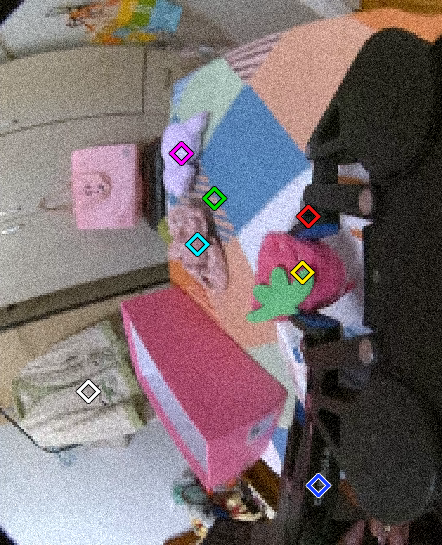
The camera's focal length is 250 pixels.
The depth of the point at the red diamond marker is 106 millimeters.
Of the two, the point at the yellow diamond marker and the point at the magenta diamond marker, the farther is the point at the magenta diamond marker.
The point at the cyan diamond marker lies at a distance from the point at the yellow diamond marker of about 185 millimeters.
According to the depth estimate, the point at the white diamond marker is 869 millimeters from the camera.
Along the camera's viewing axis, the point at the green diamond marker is 295 millimeters out.
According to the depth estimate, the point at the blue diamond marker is 91 millimeters from the camera.
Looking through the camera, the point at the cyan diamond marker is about 285 millimeters away.
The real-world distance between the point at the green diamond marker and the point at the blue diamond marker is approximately 294 millimeters.
